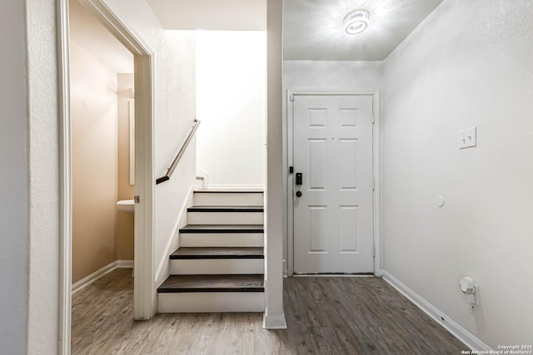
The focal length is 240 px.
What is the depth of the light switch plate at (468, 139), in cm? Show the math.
Opposite edges: (468, 128), (468, 148)
True size ≈ 12.7 cm
Size in the image = 148 - 128 = 20 px
Distance from the camera = focal length · true size / size in the image = 240 · 12.7 / 20 = 152.4 cm
